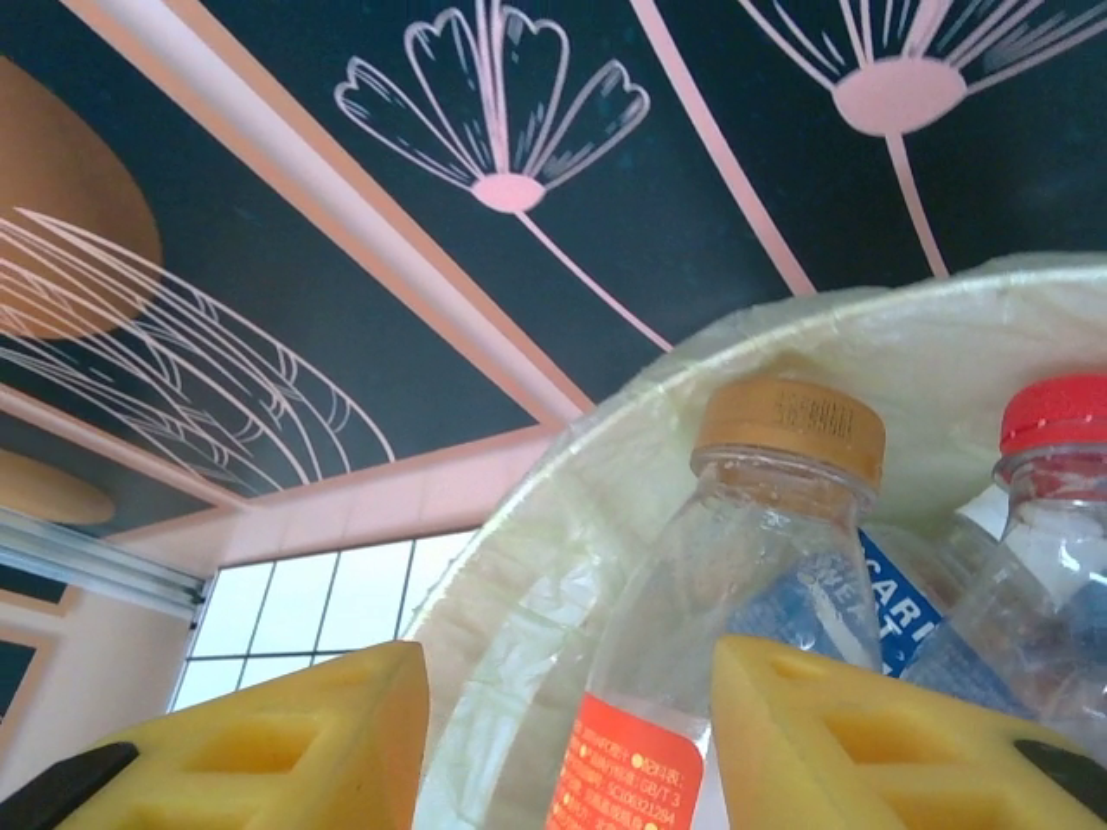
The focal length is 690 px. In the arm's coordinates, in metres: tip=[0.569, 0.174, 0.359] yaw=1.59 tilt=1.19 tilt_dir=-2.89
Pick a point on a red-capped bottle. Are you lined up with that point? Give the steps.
Red-capped bottle: pixel (1055, 519)
Going straight down, the gripper lands at: (679, 731)
Error right in the picture: about 0.071 m
Error up in the picture: about 0.036 m
Picture right, in the arm's axes = (cos(yaw), sin(yaw)) = (cos(1.59), sin(1.59)) = (-0.019, 1.000)
Picture up, in the arm's axes = (-sin(yaw), cos(yaw)) = (-1.000, -0.019)
Move = error right * picture right + error up * picture up = 0.071 * (-0.019, 1.000) + 0.036 * (-1.000, -0.019) = (-0.037, 0.070) m
New position = tip + move = (0.569, 0.174) + (-0.037, 0.070) = (0.532, 0.244) m
Length of the move = sqrt((-0.037)^2 + 0.070^2) = 0.079 m
Lined up (within 0.02 m)? 0.079 >= 0.02, so no
